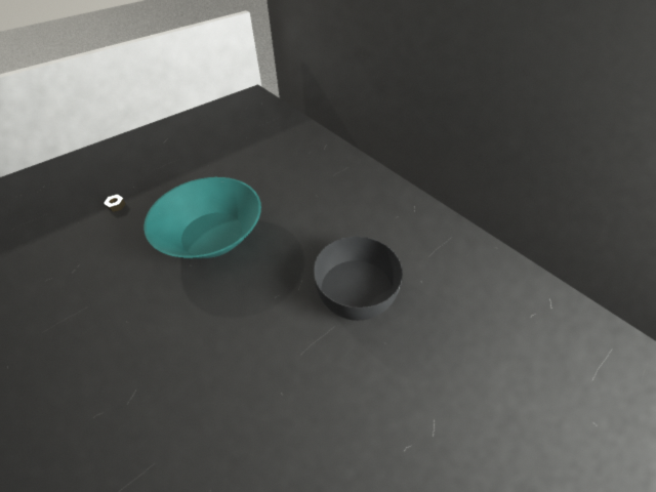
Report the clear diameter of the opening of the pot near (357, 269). 142 mm
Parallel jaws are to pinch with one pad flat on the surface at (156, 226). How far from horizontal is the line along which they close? 36 degrees
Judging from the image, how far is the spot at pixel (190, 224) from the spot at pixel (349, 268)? 344 mm
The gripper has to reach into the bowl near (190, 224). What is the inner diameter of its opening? 209 mm
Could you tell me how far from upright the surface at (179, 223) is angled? 41 degrees
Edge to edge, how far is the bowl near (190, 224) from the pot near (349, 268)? 135 mm
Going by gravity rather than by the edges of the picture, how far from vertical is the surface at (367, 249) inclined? 8 degrees
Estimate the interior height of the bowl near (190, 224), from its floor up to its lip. 57 mm
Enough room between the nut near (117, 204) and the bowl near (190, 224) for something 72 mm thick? yes
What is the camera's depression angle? 49 degrees
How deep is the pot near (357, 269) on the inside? 56 mm
